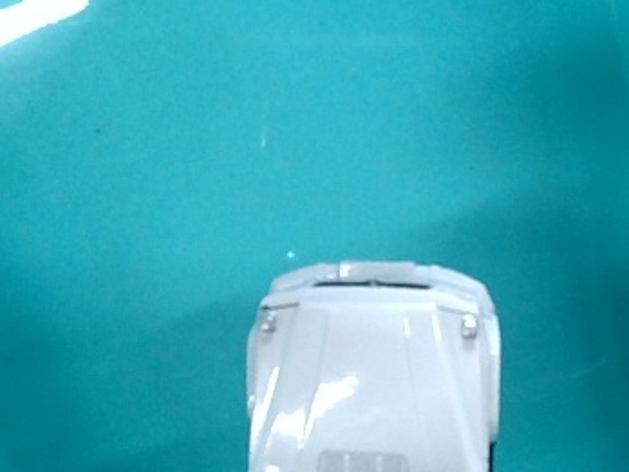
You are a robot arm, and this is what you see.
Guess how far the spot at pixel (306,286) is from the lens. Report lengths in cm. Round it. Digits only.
15
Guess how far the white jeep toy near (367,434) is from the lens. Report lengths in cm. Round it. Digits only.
14
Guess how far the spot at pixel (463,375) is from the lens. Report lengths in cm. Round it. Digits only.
14
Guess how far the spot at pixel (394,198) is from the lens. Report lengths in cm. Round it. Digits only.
21
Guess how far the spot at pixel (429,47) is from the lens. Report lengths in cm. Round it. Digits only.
20
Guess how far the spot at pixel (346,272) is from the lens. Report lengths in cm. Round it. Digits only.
16
